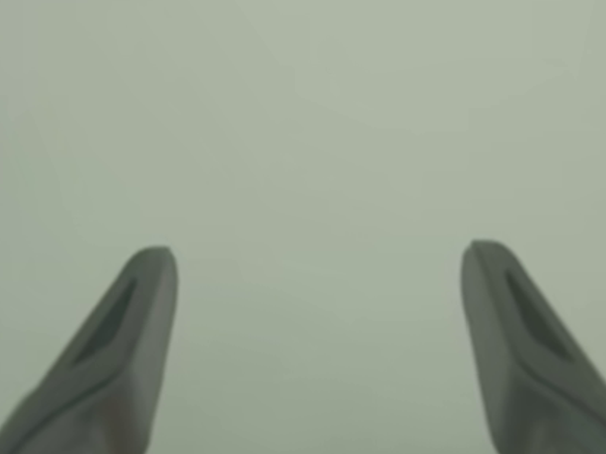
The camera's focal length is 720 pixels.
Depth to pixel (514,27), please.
approx. 650 millimeters
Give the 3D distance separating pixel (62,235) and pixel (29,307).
approx. 88 millimeters
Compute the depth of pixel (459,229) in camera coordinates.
approx. 680 millimeters
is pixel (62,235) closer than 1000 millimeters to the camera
yes
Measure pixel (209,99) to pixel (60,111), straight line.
approx. 144 millimeters
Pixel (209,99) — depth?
approx. 686 millimeters
